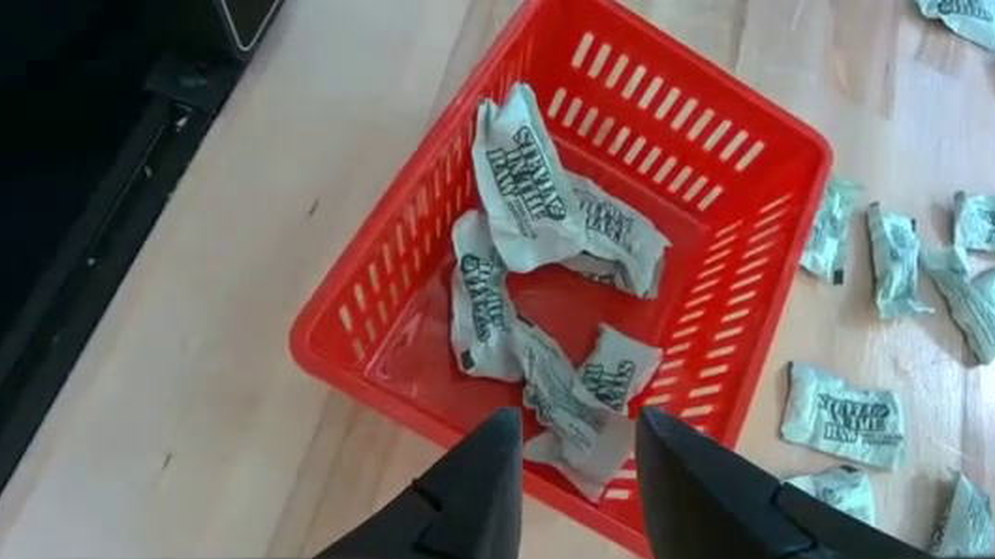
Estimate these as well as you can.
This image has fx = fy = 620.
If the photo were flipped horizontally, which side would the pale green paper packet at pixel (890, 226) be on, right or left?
left

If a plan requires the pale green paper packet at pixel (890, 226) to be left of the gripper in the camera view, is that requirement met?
no

